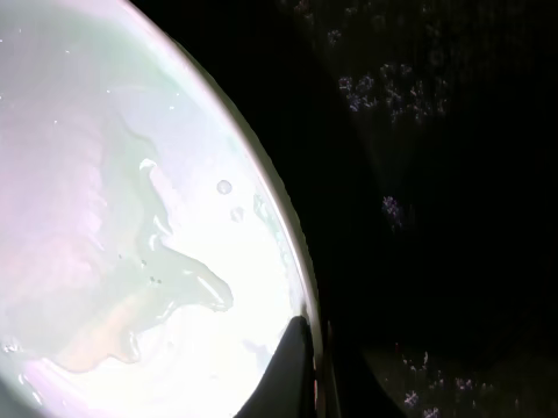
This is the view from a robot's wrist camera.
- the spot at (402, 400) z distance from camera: 101 millimetres
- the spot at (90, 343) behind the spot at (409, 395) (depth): 42 millimetres
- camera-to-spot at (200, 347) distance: 123 millimetres
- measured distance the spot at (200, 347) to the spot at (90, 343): 48 millimetres
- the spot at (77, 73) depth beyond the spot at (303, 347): 36 millimetres
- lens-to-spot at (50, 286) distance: 140 millimetres
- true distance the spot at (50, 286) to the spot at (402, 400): 124 millimetres
